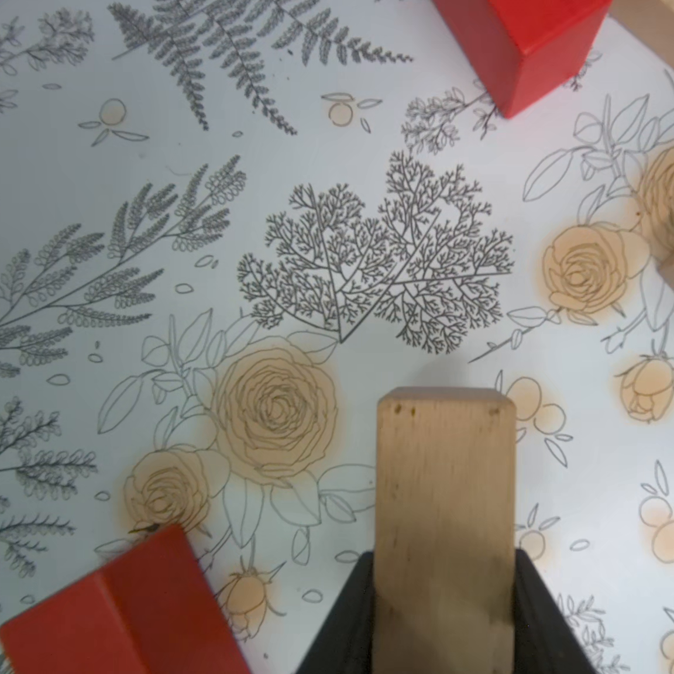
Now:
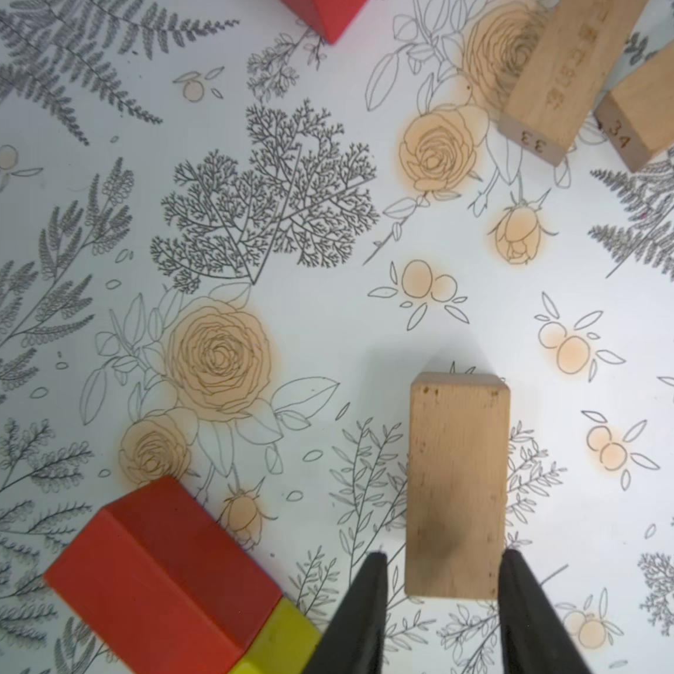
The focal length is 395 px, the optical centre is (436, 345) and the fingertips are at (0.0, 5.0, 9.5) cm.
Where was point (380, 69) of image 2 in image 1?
[549, 162]
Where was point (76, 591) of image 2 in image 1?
[32, 664]
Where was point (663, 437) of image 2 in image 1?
out of view
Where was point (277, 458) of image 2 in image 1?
[306, 546]
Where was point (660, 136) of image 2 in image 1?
out of view
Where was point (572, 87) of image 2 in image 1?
out of view
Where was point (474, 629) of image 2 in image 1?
out of view
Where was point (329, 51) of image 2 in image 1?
[500, 124]
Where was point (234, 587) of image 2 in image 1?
out of view
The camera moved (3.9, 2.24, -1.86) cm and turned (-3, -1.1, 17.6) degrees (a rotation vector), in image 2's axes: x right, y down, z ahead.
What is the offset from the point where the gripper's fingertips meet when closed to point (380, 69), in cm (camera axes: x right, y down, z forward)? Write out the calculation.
Match in image 1: (549, 162)
Lens distortion: small
With the camera's turn undone = (549, 162) rotated by (3, 1.1, -17.6) degrees = (494, 108)
Disparity in x = 494 - 380 = 114 px
Pixels from centre = 494 - 436 = 58 px
Depth = (focal length * move right - pixels from centre * move ahead) / disparity = (395 * 3.9 - 58 * (-1.86)) / 114 = (1540.5 - (-107.88)) / 114 = 1648.38 / 114 = 14.5 cm
Right of the camera ≈ -2.1 cm
Down from the camera ≈ -9.5 cm
Offset = (right, down, depth) - fingertips = (-2.1, -9.5, 14.5) - (0.0, 5.0, 9.5) = (-2.1, -14.5, 5.0) cm
Would the fingertips close on that exact spot? no
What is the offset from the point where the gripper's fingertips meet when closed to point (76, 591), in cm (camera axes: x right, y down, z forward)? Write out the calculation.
Match in image 1: (32, 664)
Lens distortion: small
With the camera's turn undone = (32, 664) rotated by (3, 1.1, -17.6) degrees = (169, 724)
Disparity in y = 724 - 591 = 133 px
Pixels from centre = 724 - 345 = 379 px
Depth = (focal length * move down - pixels from centre * move ahead) / disparity = (395 * 2.24 - 379 * (-1.86)) / 133 = (884.8 - (-704.94)) / 133 = 1589.74 / 133 = 12.0 cm
Right of the camera ≈ -11.0 cm
Down from the camera ≈ 7.0 cm
Offset = (right, down, depth) - fingertips = (-11.0, 7.0, 12.0) - (0.0, 5.0, 9.5) = (-11.0, 2.0, 2.5) cm
Would the fingertips close on that exact spot? no
